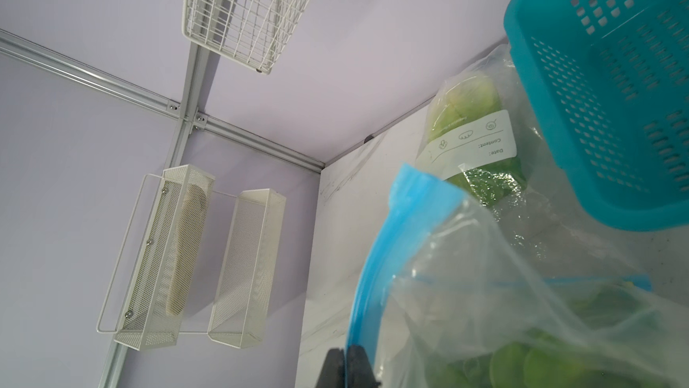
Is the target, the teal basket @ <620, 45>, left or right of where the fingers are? Right
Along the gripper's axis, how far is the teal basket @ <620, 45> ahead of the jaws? 10.6 in
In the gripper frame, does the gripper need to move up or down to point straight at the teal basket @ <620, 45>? Up
